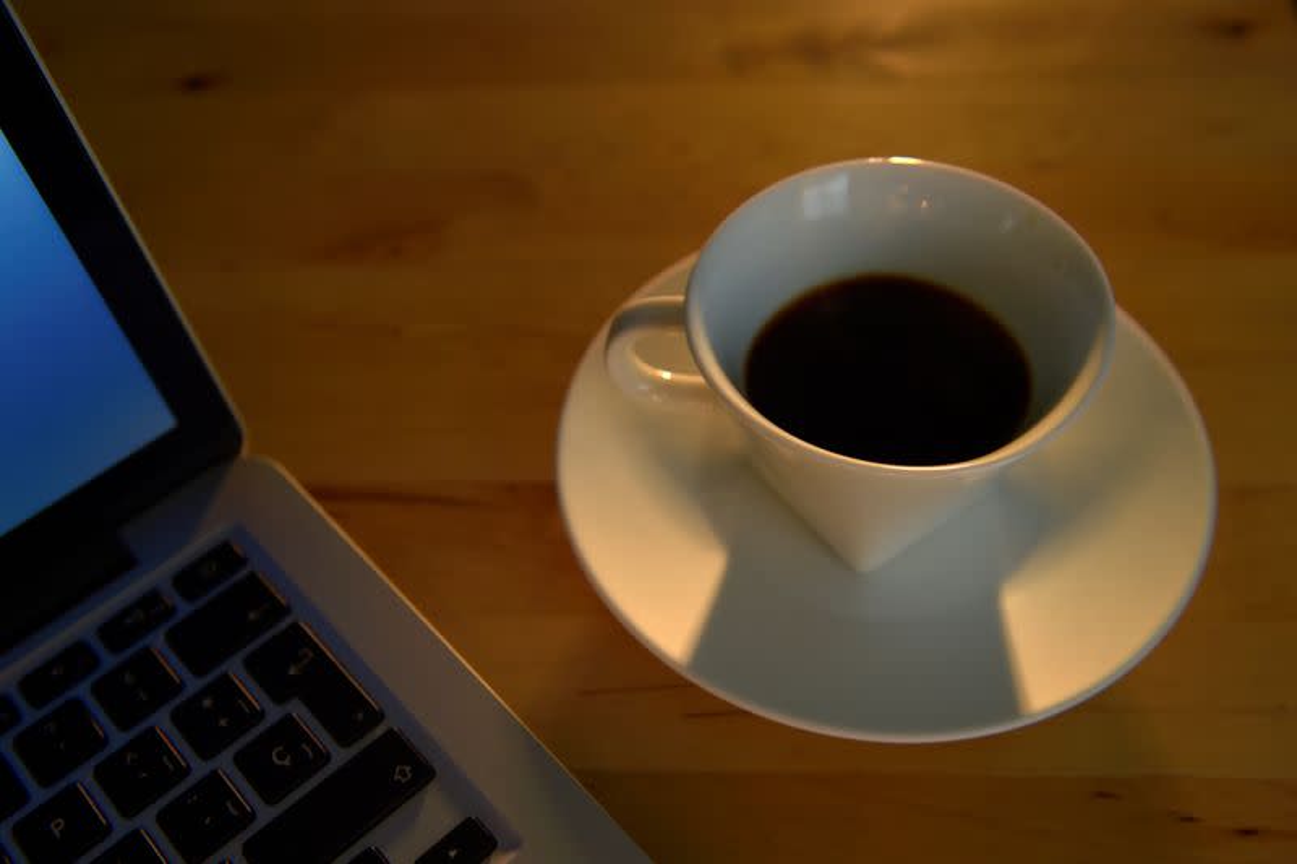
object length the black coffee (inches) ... 2.6
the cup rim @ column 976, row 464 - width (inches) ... 3.4
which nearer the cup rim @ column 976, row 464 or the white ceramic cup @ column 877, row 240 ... cup rim
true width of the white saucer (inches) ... 5.4
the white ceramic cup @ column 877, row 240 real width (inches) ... 3.3
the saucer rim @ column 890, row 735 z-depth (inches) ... 13.2
